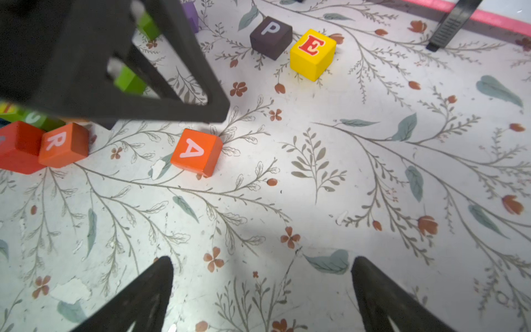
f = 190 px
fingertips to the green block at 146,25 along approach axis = 18cm
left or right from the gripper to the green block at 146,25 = left
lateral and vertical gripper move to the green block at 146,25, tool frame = 13cm to the left, then 12cm up
